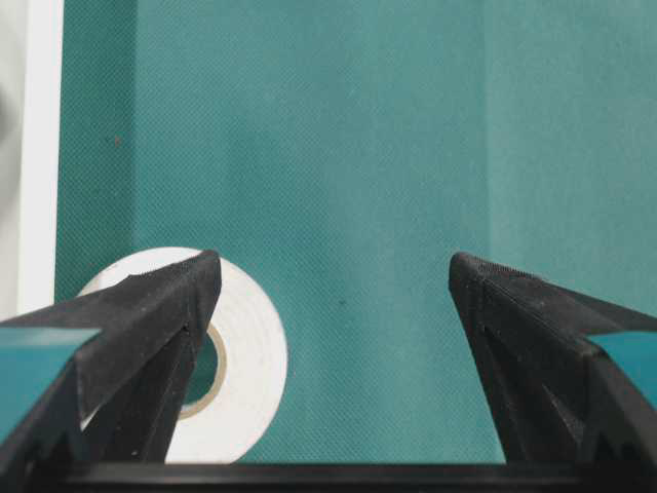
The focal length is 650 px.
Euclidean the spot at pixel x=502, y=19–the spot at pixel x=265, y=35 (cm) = 9.3
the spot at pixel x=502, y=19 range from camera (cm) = 25.4
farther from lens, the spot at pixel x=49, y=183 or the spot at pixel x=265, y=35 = spot at pixel x=265, y=35
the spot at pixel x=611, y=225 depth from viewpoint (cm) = 24.6
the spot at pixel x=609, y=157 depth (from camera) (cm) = 25.0
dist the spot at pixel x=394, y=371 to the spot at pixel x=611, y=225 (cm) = 9.9
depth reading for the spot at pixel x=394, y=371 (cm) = 23.7
